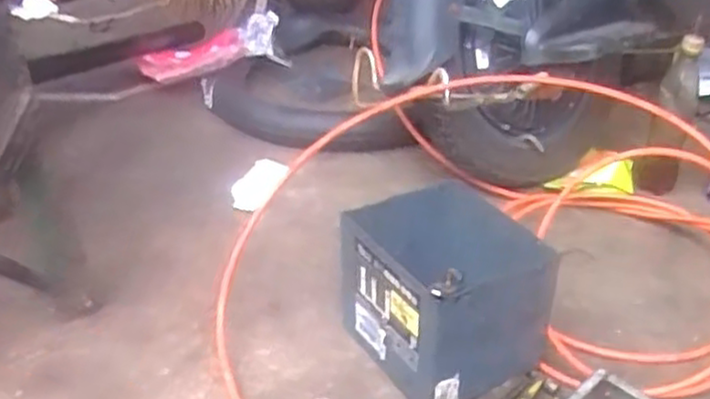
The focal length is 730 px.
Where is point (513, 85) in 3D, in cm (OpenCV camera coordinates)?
(19.1, -13.5, 87.4)

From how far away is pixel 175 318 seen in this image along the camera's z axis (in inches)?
33.35

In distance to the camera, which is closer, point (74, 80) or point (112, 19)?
point (74, 80)

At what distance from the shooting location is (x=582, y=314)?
0.85 metres

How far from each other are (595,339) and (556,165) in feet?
1.02

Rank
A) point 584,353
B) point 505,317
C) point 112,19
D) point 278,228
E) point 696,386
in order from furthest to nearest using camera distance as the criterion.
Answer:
point 112,19 > point 278,228 > point 584,353 > point 696,386 > point 505,317

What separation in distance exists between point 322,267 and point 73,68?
2.391ft

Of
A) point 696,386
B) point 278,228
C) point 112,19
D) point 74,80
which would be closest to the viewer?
point 696,386

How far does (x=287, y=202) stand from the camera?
1047 millimetres

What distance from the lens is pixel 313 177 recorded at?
1086 mm

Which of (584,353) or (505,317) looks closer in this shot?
(505,317)

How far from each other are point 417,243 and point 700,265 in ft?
1.32

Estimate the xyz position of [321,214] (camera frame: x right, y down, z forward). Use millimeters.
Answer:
(-41, 22, 1031)

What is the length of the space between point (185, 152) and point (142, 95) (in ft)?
0.55

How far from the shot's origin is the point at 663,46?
116.2 cm

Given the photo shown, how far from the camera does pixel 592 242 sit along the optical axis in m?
0.95

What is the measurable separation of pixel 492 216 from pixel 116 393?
0.42 meters

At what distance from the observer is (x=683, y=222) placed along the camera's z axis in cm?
96.4

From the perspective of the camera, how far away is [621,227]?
0.98 m

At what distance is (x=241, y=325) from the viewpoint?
822 millimetres

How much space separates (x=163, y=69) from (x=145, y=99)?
6.1 centimetres

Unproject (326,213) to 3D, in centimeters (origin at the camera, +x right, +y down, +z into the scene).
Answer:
(-3.5, 2.1, 103.1)
